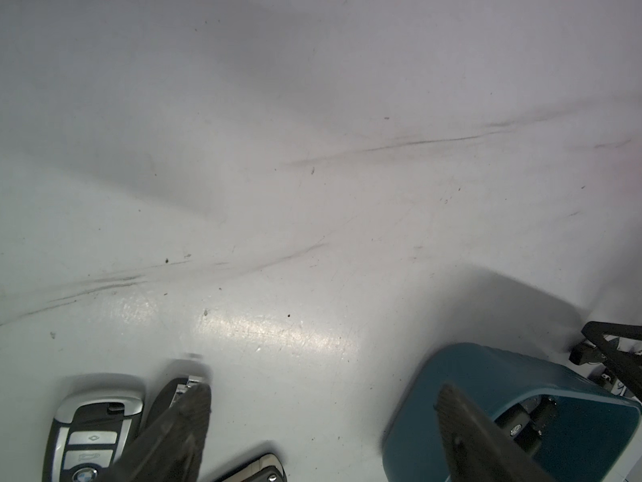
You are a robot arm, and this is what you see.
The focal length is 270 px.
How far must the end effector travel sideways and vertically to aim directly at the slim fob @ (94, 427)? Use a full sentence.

Depth aside, aligning with the slim fob @ (94, 427) needs a move of 4.7 inches to the left and 2.4 inches down.

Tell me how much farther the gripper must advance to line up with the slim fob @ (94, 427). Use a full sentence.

Along the gripper's pointing direction, the slim fob @ (94, 427) lies ahead of the fingertips by 1.0 inches.

